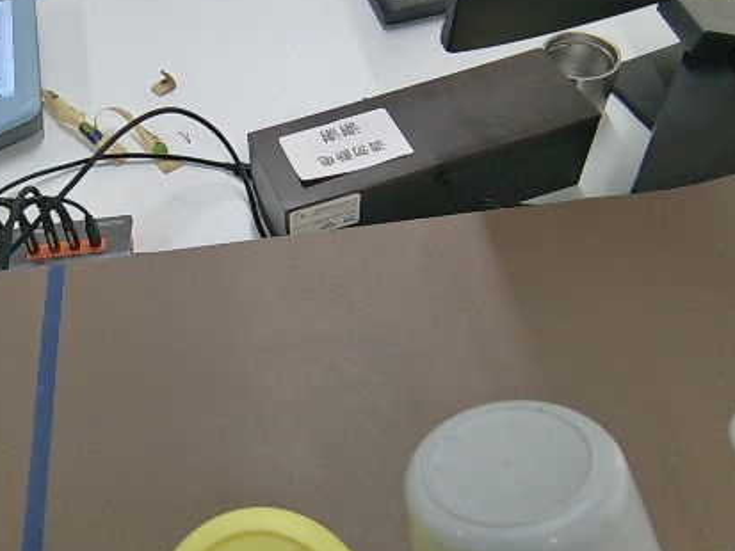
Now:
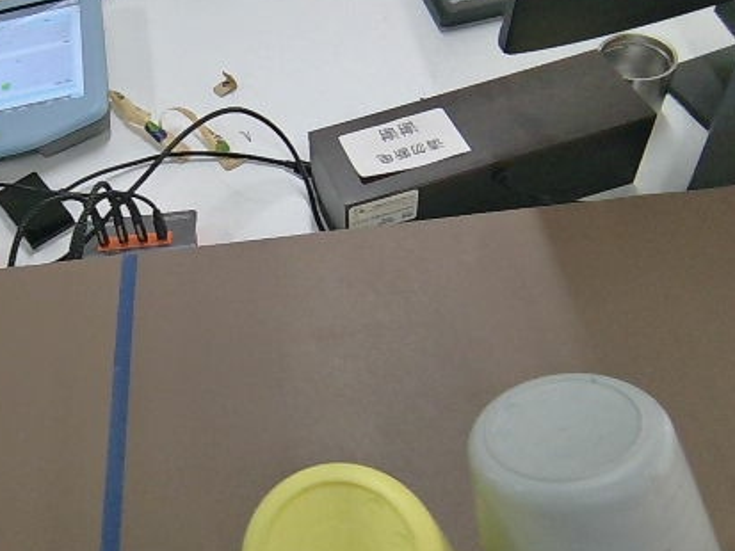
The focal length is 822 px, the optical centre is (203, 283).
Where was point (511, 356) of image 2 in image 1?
[455, 369]
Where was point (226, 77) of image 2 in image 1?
[165, 76]
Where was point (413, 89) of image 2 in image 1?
[356, 89]
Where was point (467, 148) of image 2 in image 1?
[410, 150]
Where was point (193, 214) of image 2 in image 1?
[129, 219]
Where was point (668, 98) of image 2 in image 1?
[611, 98]
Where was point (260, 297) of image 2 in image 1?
[194, 309]
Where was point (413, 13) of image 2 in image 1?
[356, 10]
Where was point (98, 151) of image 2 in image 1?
[30, 154]
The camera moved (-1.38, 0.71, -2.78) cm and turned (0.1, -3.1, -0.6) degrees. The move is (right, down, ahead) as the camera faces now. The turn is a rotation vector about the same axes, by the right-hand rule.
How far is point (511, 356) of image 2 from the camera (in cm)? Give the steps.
Match in image 1: (455, 369)
Lens distortion: small
Corrected for the turn = (455, 369) rotated by (-0.1, 3.1, 0.6) degrees = (504, 375)
Disparity in y = 375 − 356 = 19 px
Pixels from centre = 375 − 283 = 92 px
Depth = (focal length × move down − pixels from centre × move ahead) ÷ disparity = (822 × 0.71 − 92 × (-2.78)) ÷ 19 = (583.62 − (-255.76)) ÷ 19 = 839.38 ÷ 19 = 44.2 cm
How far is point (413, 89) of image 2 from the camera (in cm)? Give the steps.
Match in image 1: (356, 89)
Lens distortion: small
Corrected for the turn = (356, 89) rotated by (-0.1, 3.1, 0.6) degrees = (405, 90)
Disparity in x = 405 − 413 = -8 px, too small to triangulate
Estimated depth ≈ 72.1 cm
